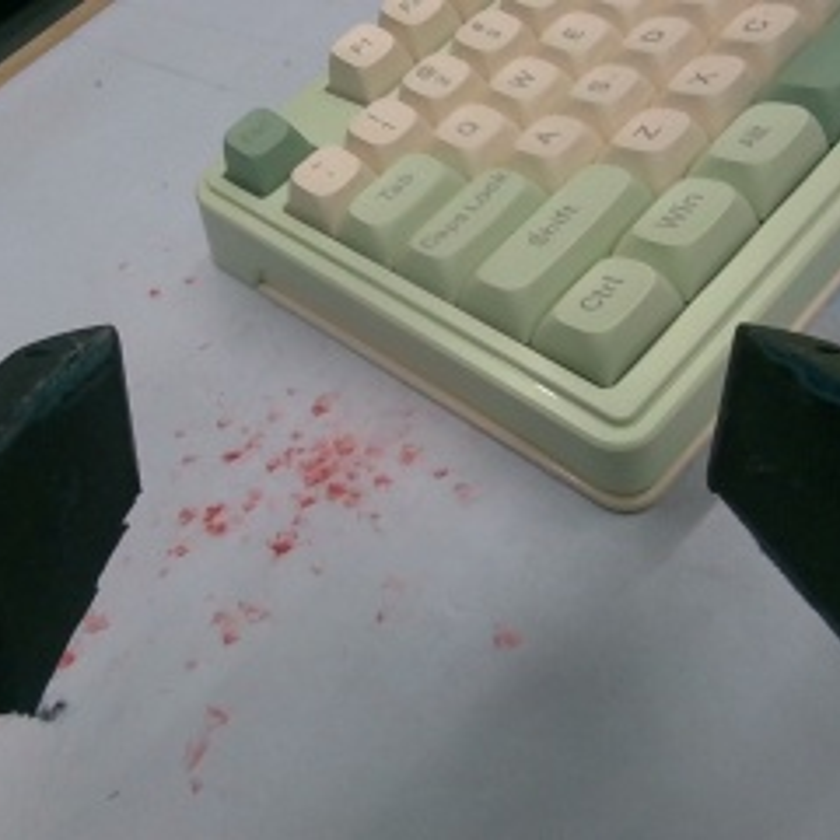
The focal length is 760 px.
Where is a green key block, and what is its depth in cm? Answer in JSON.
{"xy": [267, 148], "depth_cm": 18.5}
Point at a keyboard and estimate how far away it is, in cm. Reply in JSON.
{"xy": [561, 183], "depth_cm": 15.8}
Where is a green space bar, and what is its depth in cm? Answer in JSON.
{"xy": [834, 78], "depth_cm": 14.6}
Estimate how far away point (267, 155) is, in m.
0.185
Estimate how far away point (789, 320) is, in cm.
14.1
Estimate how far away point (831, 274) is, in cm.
14.5
